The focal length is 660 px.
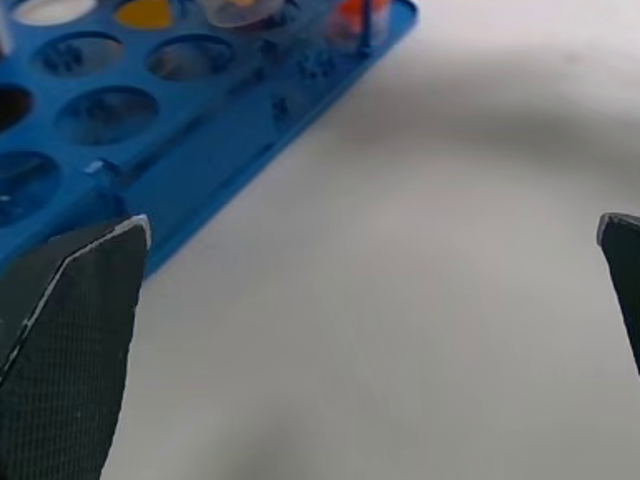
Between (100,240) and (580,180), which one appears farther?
(580,180)

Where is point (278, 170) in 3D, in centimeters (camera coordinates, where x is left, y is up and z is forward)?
(1.5, 2.5, 23.4)

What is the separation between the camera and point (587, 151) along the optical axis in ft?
0.781

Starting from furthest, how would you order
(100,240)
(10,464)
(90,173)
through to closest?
(90,173)
(100,240)
(10,464)

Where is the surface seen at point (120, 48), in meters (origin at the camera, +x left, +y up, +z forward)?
(0.065, 0.063, 0.209)

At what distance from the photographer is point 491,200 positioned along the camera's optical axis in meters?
0.222

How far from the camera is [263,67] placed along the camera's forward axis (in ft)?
0.672

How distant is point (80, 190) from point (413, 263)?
3.93 inches

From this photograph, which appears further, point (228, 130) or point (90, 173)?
point (228, 130)

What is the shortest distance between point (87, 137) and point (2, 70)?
0.037 m

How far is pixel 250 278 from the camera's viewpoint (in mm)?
201

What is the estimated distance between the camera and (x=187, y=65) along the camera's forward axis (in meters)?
0.205

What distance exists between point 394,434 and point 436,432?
0.40 inches

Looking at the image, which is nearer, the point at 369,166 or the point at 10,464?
the point at 10,464

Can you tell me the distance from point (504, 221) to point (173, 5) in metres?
0.142

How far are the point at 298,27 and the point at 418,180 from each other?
67 mm

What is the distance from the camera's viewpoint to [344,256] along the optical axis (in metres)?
0.207

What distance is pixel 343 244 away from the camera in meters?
0.210

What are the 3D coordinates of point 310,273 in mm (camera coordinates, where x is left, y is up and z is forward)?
(3, -10, 202)

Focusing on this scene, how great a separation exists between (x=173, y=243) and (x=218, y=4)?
0.080m

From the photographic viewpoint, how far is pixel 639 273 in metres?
0.093

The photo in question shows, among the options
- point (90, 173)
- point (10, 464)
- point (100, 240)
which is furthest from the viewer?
point (90, 173)

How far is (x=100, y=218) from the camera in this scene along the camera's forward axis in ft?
0.569
